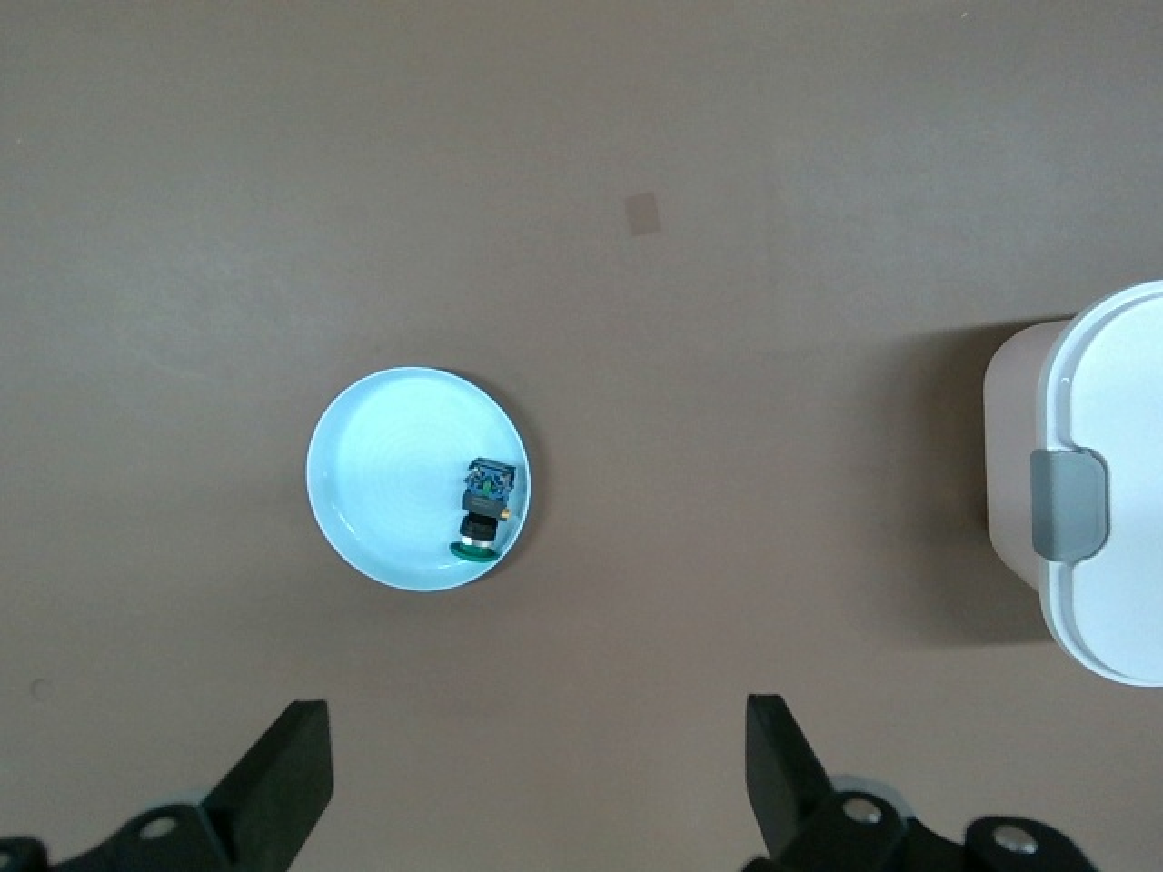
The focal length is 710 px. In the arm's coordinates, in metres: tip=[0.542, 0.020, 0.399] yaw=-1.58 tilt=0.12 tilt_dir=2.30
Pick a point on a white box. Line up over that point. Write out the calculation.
White box: at (1098, 491)
Where the gripper would land: (620, 435)
Gap right in the picture ≈ 0.279 m
Gap up in the picture ≈ -0.009 m
Picture right, in the arm's axes = (cos(yaw), sin(yaw)) = (cos(-1.58), sin(-1.58)) = (-0.009, -1.000)
Picture up, in the arm's axes = (-sin(yaw), cos(yaw)) = (1.000, -0.009)
Move = gap right × picture right + gap up × picture up = 0.279 × (-0.009, -1.000) + (-0.009) × (1.000, -0.009) = (-0.012, -0.279) m
Target = tip + move = (0.542, 0.020) + (-0.012, -0.279) = (0.530, -0.259) m
Distance to move = √((-0.012)² + (-0.279)²) = 0.279 m
Lined up already (within 0.02 m)? 0.279 ≥ 0.02, so no
